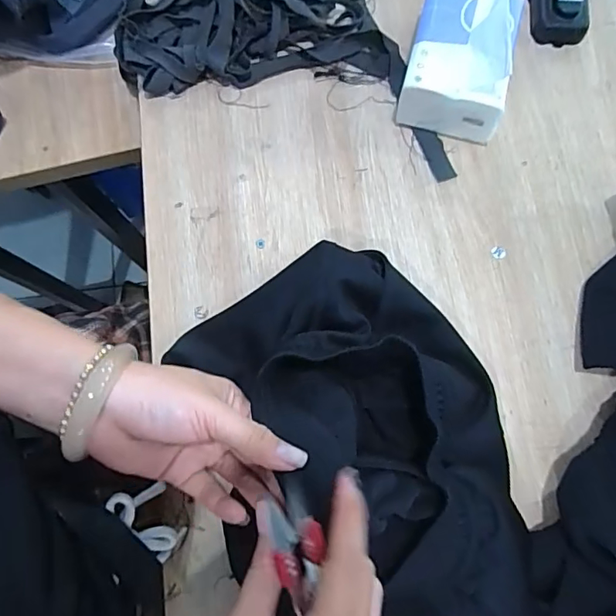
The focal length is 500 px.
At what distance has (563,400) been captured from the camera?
0.403m

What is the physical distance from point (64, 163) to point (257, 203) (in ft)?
0.707

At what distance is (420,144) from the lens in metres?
0.453

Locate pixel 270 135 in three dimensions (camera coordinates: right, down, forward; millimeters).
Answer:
(-34, -160, 458)

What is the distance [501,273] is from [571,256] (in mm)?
63

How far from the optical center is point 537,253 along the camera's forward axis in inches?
16.83

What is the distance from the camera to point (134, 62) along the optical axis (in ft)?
1.526

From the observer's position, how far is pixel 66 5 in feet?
1.728

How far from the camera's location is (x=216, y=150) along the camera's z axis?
1.509ft

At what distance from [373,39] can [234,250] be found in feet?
0.766

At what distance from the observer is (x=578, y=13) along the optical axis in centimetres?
45.1

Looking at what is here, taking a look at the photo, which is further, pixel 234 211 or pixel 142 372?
pixel 234 211

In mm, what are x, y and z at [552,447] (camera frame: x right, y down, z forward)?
(191, 109, 394)

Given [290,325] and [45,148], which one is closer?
[290,325]

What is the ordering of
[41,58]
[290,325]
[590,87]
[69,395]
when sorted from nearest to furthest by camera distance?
[69,395], [290,325], [590,87], [41,58]

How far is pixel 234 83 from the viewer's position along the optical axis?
0.468 metres

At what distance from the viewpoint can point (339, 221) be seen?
1.434ft

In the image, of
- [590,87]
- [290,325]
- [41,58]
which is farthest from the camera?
[41,58]

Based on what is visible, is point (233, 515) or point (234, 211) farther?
point (234, 211)

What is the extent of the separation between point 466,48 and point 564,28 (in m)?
0.139

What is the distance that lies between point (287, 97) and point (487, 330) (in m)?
0.279

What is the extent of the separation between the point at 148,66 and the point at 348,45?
189 mm

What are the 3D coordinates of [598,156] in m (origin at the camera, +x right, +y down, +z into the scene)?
(0.263, -0.137, 0.446)
